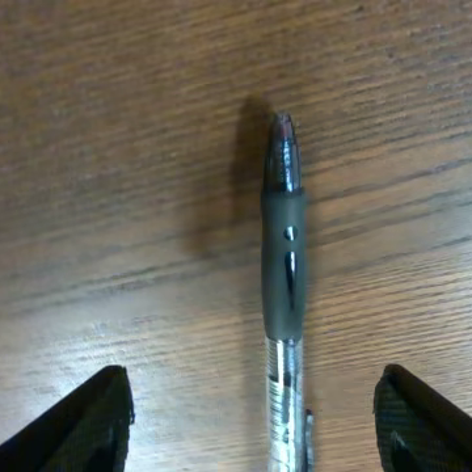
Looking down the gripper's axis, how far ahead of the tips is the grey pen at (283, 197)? Still 2.3 centimetres.
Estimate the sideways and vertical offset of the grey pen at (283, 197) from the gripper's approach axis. You'd move 0.6 centimetres right and 3.7 centimetres up.
